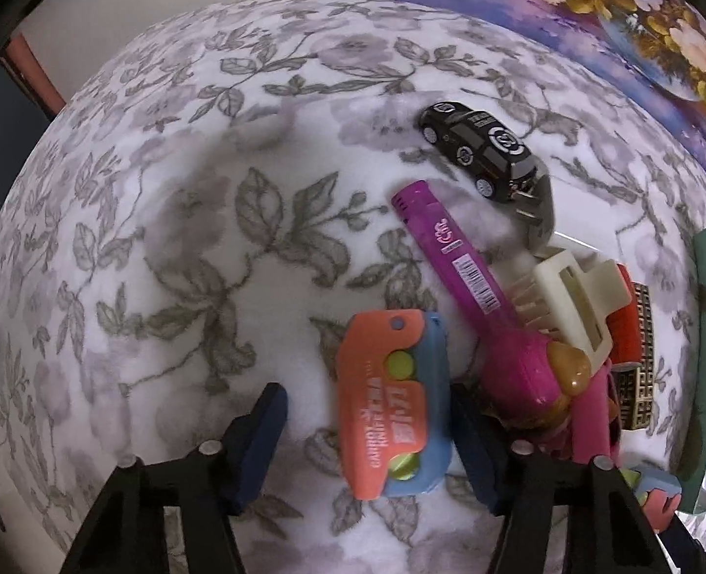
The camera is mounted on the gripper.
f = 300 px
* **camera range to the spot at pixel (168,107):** 18.5 centimeters
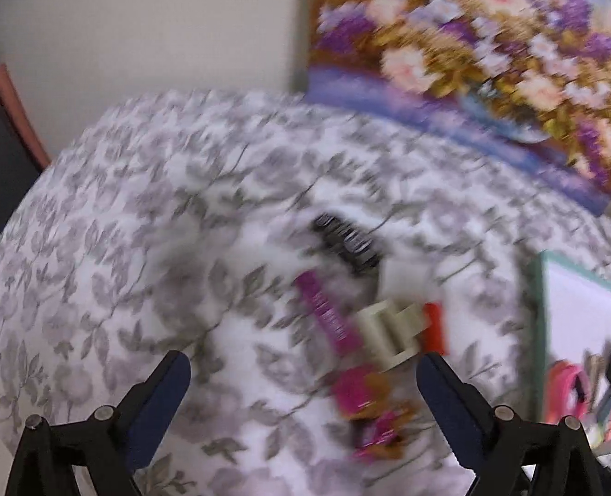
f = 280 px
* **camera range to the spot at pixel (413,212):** 28.9 centimeters
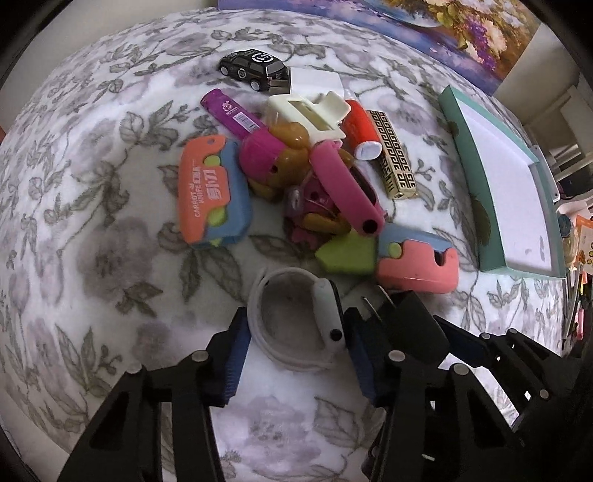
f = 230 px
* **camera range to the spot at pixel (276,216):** 14.0 centimeters
